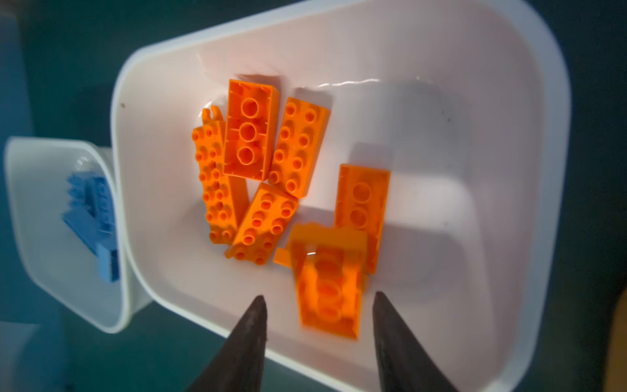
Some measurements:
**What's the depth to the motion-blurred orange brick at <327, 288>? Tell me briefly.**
Close to 12.2 cm.

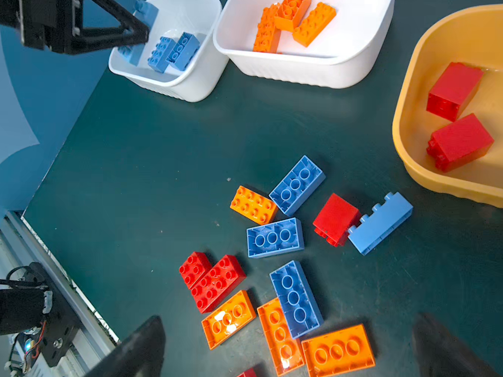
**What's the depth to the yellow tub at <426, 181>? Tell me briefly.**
Close to 23.0 cm.

